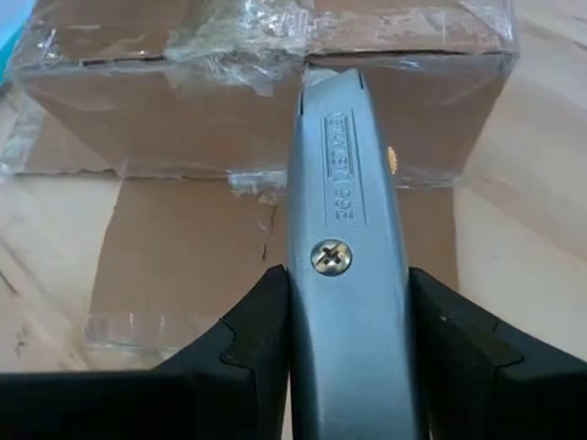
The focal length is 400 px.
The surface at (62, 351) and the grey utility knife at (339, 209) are 204 millimetres apart.
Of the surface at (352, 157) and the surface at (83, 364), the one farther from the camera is the surface at (83, 364).
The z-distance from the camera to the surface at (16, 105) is 316 millimetres.
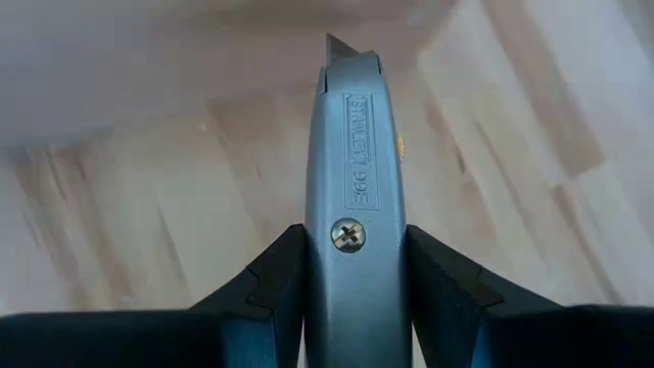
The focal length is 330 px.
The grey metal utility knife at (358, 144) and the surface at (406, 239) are 31 millimetres apart.
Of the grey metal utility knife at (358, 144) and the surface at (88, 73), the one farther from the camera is the surface at (88, 73).
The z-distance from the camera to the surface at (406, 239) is 93 millimetres.
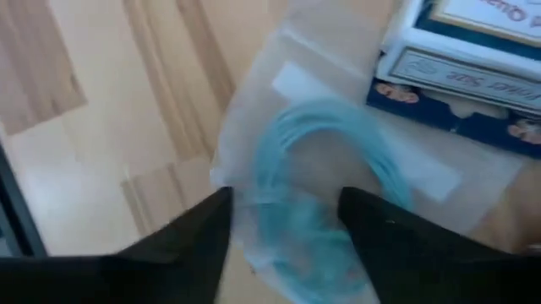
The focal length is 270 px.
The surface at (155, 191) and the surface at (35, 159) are 48 millimetres apart.
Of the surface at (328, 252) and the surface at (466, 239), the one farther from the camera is the surface at (328, 252).
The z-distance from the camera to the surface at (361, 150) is 118 millimetres.
